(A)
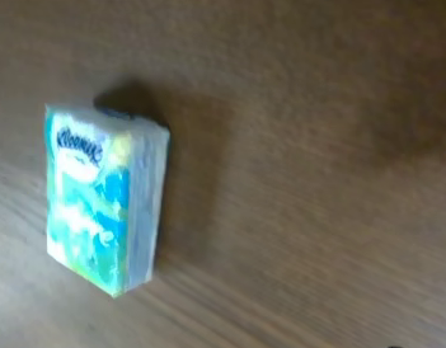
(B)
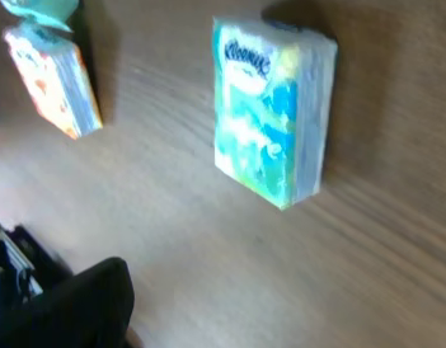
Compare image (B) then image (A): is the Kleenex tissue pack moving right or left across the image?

Left.

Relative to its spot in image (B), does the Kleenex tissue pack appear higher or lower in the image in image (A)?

Lower.

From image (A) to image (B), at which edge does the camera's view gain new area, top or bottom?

Bottom.

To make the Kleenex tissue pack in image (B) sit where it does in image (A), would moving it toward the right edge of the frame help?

No.

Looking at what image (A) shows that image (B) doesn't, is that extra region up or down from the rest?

Up.

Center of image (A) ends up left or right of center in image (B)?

Right.

